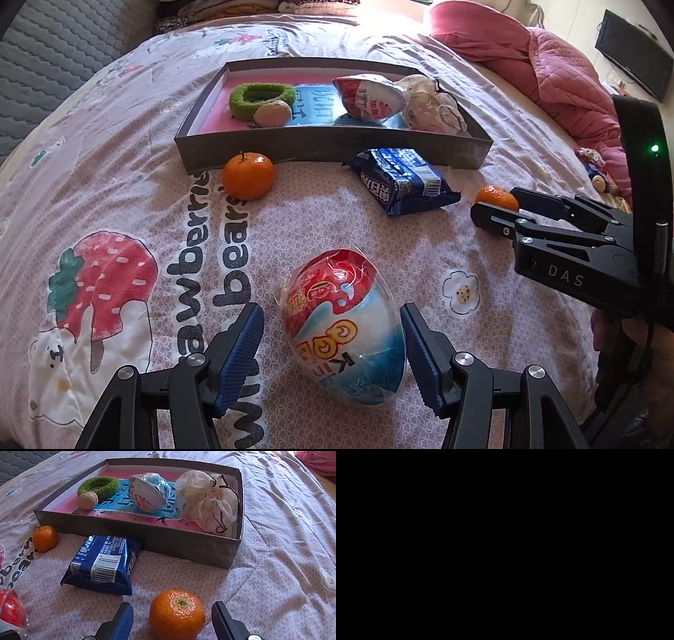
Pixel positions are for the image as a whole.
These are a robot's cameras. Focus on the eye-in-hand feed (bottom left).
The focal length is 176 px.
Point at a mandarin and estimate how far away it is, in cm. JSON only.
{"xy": [177, 616], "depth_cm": 11.0}
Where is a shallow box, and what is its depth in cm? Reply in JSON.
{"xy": [147, 538], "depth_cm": 17.6}
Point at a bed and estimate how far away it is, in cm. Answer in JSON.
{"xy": [290, 538], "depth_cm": 20.2}
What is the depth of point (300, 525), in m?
0.208
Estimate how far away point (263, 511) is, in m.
0.247
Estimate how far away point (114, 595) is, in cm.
14.7
